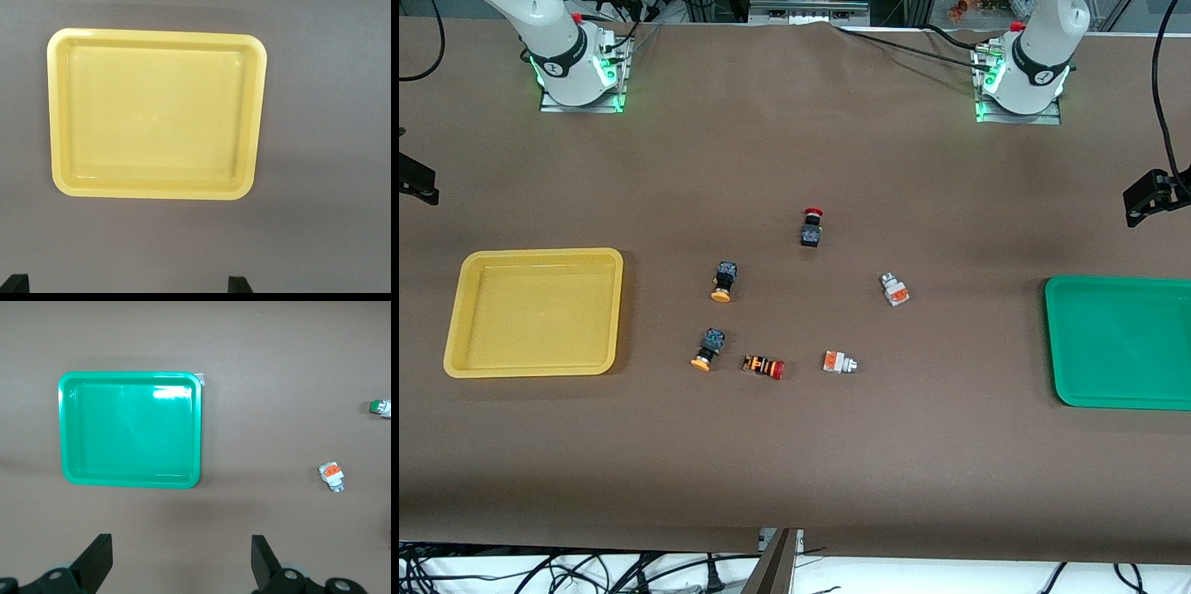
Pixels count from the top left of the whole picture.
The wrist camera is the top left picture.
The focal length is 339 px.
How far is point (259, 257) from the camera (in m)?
0.62
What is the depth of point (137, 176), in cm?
58.7
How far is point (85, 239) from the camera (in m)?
0.61
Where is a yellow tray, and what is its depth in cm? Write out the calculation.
Position in the image: (157, 111)
Endpoints: (48, 111), (259, 117)
Size in pixels = √((259 − 48)² + (117 − 111)²) = 211 px
Actual size ≈ 33.2 cm
Distance = focal length × actual size / size in pixels = 339 × 33.2 / 211 = 53.3 cm
